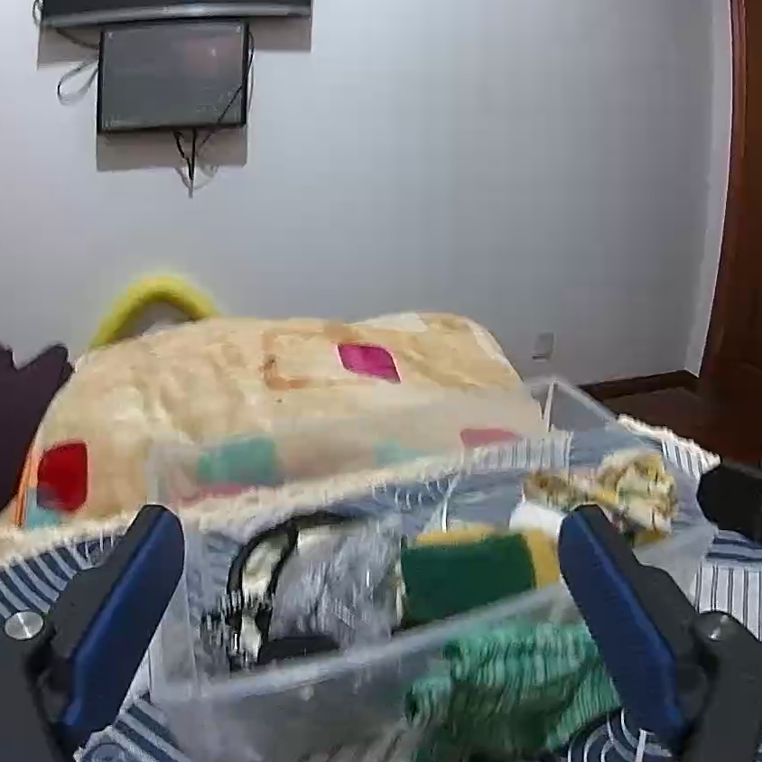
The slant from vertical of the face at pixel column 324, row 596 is 87°.
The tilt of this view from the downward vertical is 63°.
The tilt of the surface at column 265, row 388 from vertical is 84°.
